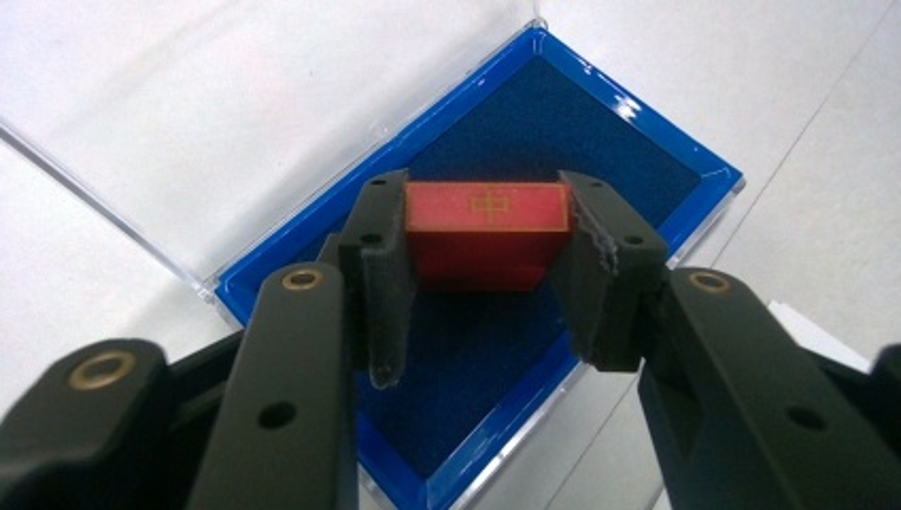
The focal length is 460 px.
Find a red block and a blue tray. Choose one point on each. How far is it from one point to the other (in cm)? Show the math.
Red block: pixel (485, 228), depth: about 8.1 cm
Blue tray: pixel (536, 117), depth: about 14.5 cm
Gap in the image plane: about 4.4 cm
Depth gap = 14.5 - 8.1 = 6.4 cm
Total distance = sqrt(gap in the image plane^2 + depth gap^2) = sqrt(4.4^2 + 6.4^2) = 7.8 cm
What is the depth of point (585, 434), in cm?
12.4
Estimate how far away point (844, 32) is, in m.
0.177
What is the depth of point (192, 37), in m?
0.173
